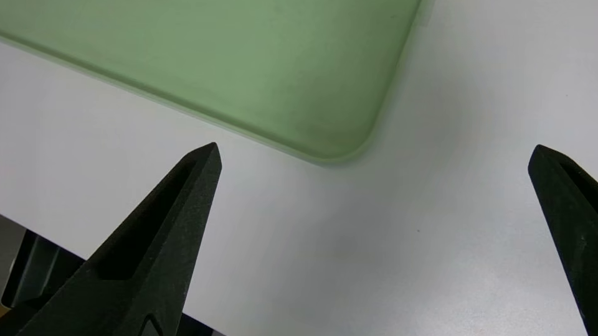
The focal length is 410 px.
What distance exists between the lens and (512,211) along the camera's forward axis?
24.1 centimetres

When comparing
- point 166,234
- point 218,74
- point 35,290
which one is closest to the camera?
point 166,234

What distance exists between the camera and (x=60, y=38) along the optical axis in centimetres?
35.6

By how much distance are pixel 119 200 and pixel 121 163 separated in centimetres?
3.0

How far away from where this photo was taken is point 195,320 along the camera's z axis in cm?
31.4

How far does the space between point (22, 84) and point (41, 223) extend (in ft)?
0.393

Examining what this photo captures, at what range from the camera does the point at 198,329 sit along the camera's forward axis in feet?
1.035

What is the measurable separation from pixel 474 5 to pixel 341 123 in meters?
0.117

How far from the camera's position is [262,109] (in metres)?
0.297

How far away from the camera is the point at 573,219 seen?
88mm

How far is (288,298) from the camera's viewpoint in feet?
0.929

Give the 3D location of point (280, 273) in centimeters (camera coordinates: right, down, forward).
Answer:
(-1.3, 7.5, 28.6)

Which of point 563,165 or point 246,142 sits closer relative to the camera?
point 563,165

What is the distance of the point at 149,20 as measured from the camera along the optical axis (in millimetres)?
330

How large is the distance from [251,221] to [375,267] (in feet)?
0.309

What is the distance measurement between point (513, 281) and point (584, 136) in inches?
3.92

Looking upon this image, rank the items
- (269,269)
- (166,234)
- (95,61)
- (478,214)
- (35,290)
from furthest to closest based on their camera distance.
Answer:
(35,290)
(95,61)
(269,269)
(478,214)
(166,234)

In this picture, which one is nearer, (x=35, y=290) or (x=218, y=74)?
(x=218, y=74)

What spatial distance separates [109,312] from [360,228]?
0.215 metres

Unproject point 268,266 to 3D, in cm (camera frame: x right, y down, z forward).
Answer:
(-2.1, 7.0, 28.9)

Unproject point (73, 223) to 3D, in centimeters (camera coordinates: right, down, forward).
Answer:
(-18.2, 4.5, 34.5)

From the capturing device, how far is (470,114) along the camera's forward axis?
0.252 metres

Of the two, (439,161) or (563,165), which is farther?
(439,161)
